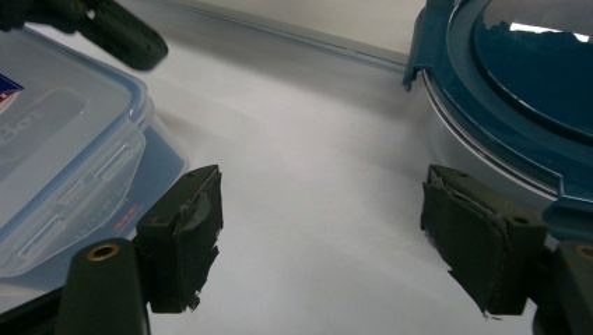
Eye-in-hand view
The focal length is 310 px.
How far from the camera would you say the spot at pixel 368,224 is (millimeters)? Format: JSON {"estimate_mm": 173}
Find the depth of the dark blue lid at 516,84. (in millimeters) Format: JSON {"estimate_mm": 120}
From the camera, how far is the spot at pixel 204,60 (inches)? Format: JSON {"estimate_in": 10.5}
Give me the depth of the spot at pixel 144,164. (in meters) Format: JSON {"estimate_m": 0.171}
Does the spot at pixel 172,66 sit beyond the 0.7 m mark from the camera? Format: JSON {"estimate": false}
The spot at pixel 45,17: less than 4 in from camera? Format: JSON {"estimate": false}
